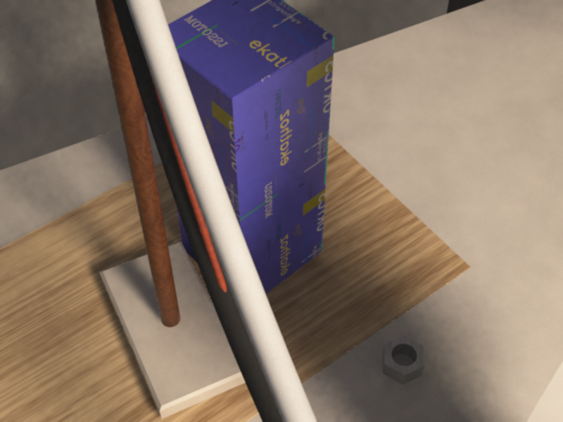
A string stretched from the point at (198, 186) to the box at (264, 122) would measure 165 millimeters.
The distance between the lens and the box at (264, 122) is 487 millimeters.
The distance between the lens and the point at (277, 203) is 554 millimeters.
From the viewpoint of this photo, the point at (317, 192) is 582 millimeters away.
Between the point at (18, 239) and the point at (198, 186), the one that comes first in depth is the point at (198, 186).
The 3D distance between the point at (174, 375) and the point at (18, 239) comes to 174 millimeters.
